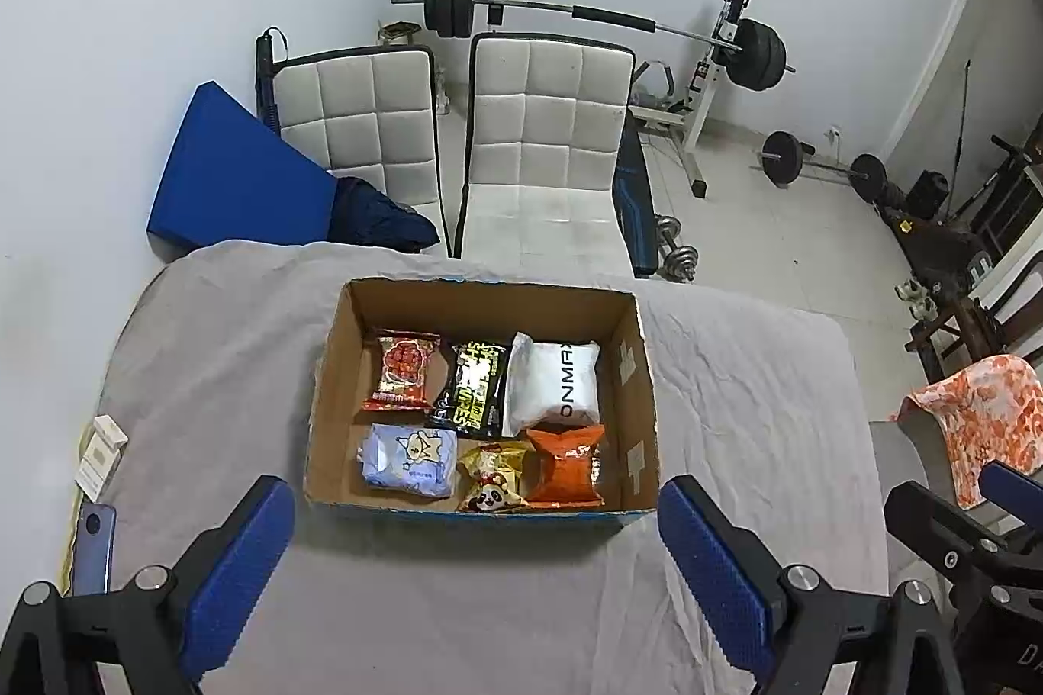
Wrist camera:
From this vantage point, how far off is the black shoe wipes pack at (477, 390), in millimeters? 553 mm
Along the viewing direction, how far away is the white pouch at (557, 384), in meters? 0.505 m
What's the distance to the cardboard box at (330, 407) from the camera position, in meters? 0.477 m
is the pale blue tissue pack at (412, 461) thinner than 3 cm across No
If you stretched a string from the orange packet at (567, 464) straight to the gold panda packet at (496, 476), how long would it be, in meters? 0.075 m
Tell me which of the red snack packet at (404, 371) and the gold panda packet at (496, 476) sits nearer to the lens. The gold panda packet
